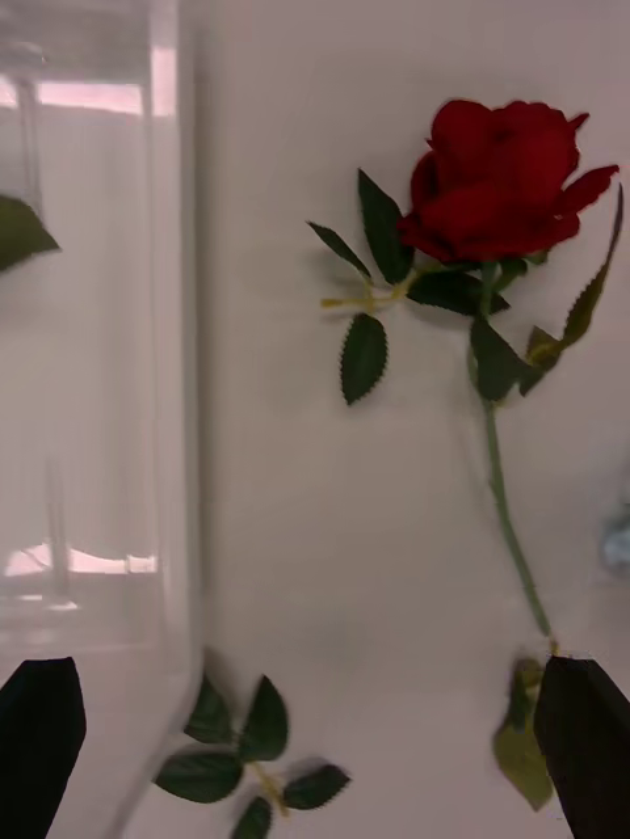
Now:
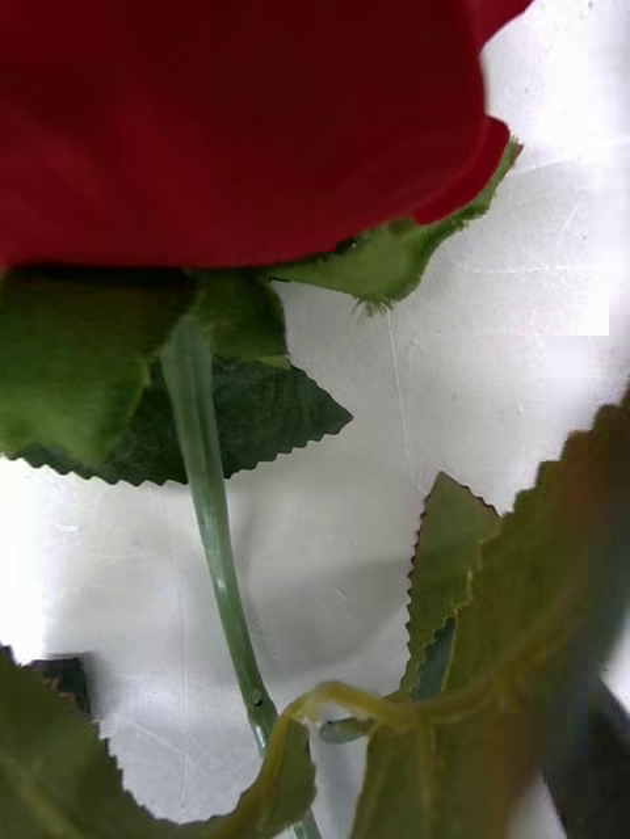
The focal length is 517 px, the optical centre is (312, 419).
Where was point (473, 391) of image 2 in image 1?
[544, 299]
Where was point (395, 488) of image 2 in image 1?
[520, 332]
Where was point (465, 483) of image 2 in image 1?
[542, 330]
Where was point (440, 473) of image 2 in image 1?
[534, 327]
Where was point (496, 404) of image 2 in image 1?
[551, 303]
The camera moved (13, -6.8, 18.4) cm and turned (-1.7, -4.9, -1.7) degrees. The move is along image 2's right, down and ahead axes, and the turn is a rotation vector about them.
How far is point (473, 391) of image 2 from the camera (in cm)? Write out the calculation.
Same point in image 1: (544, 299)
Lens distortion: small
Corrected for the turn = (544, 299) rotated by (1.7, 4.9, 1.7) degrees = (605, 285)
Parallax in x = 605 - 473 = 132 px
Pixels from centre = 605 - 312 = 293 px
Depth = (focal length · move right - pixels from centre · move ahead) / parallax = (517 · 13 - 293 · 18.4) / 132 = (6721 - 5391.2) / 132 = 1329.8 / 132 = 10.1 cm
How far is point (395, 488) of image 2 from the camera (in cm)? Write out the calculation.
Same point in image 1: (520, 332)
Lens distortion: small
Corrected for the turn = (520, 332) rotated by (1.7, 4.9, 1.7) degrees = (578, 320)
Parallax in x = 578 - 395 = 183 px
Pixels from centre = 578 - 312 = 266 px
Depth = (focal length · move right - pixels from centre · move ahead) / parallax = (517 · 13 - 266 · 18.4) / 183 = (6721 - 4894.4) / 183 = 1826.6 / 183 = 10.0 cm
